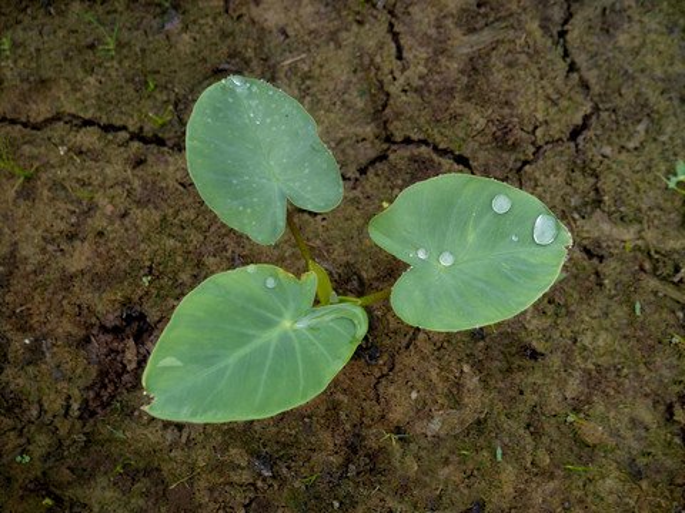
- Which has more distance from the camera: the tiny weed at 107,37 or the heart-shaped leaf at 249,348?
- the tiny weed
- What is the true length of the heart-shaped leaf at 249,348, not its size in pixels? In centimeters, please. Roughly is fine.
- roughly 8 cm
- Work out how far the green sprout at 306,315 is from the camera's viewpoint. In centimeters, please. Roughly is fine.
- roughly 29 cm
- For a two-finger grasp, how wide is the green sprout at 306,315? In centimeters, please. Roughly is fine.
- roughly 14 cm
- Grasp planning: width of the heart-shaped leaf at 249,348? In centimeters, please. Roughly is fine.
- roughly 5 cm
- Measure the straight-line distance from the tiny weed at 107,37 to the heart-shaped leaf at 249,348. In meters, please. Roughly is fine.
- roughly 0.17 m
